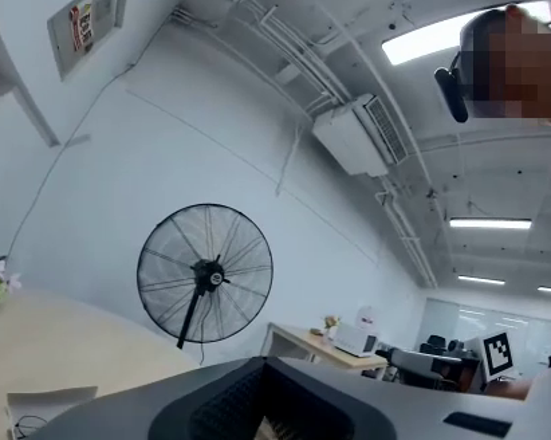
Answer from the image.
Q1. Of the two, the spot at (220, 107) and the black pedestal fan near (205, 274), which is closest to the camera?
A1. The black pedestal fan near (205, 274).

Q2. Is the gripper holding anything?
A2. I can't see it clearly holding anything.

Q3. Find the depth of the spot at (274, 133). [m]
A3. About 2.23 m.

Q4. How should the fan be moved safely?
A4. Switch it off and move it by its pole, keeping clear of the blades.

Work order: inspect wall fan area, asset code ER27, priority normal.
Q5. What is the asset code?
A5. ER27

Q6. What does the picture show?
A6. A tilted view of a white-walled office-like room with a large black fan, tables, a ceiling-mounted white unit, bright ceiling lights and part of a person with a blurred face.

